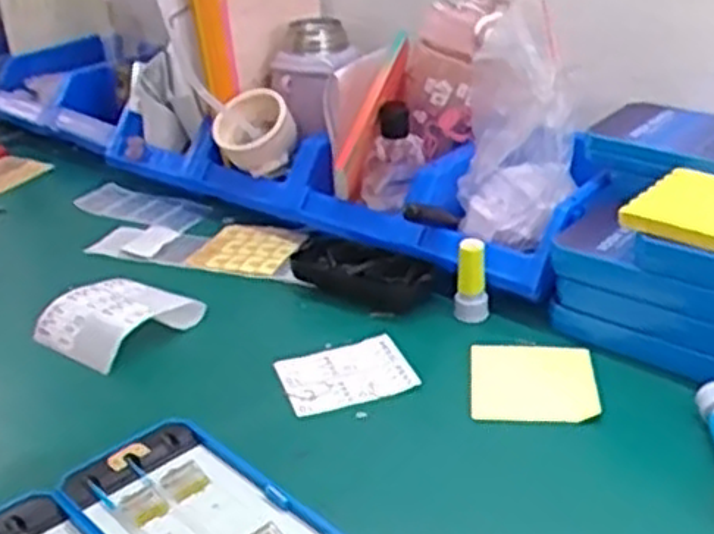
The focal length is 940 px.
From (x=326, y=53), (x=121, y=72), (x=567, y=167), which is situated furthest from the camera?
(x=121, y=72)

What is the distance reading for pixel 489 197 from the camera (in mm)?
728

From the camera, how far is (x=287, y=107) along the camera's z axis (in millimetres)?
827

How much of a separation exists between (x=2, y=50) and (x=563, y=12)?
27.79 inches

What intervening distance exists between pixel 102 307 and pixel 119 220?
0.223 meters

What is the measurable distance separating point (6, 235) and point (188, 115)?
0.698 ft

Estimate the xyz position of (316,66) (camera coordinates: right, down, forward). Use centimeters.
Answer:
(-3.7, -18.3, 85.9)

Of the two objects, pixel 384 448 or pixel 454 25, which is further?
pixel 454 25

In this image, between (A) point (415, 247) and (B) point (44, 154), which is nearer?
(A) point (415, 247)

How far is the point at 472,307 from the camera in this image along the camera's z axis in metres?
0.680

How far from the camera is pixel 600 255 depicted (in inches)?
24.66

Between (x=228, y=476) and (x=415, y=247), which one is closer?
(x=228, y=476)

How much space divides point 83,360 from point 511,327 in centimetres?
30.9

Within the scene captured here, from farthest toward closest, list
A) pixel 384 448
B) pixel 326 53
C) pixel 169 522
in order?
pixel 326 53 > pixel 384 448 > pixel 169 522

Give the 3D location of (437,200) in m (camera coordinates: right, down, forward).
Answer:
(0.063, -0.053, 0.737)

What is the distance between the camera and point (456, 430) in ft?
1.896

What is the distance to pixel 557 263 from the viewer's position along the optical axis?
0.649m

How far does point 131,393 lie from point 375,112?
0.926 feet

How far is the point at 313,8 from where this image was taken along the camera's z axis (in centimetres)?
91.2

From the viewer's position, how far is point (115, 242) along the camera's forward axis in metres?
0.848

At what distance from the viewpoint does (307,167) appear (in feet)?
2.651

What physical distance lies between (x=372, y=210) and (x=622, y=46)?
238mm

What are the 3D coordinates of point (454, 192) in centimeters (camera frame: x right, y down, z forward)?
(7.8, -5.9, 74.6)
